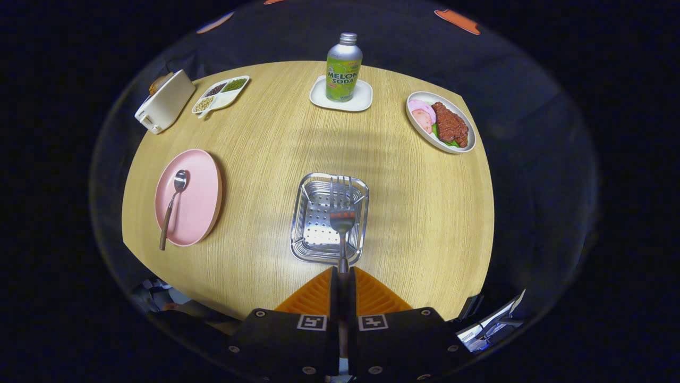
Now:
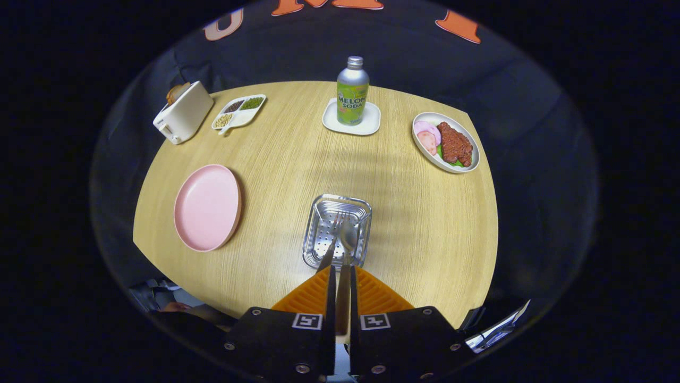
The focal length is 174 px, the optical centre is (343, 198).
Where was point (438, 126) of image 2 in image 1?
[432, 106]
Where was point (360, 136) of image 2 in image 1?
[351, 113]
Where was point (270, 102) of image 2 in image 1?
[253, 83]
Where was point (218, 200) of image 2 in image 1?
[198, 187]
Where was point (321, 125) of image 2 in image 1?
[308, 102]
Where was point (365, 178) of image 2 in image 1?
[357, 157]
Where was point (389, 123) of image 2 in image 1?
[381, 100]
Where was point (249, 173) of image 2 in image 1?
[230, 155]
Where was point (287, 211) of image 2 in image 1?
[272, 194]
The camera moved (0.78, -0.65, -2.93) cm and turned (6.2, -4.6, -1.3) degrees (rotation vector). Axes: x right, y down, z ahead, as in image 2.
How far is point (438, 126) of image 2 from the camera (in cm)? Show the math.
In image 1: (432, 106)
Lens distortion: too large to triangulate
Estimated depth: about 36.6 cm
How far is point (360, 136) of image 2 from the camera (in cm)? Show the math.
In image 1: (351, 113)
Lens distortion: too large to triangulate
Estimated depth: about 36.8 cm
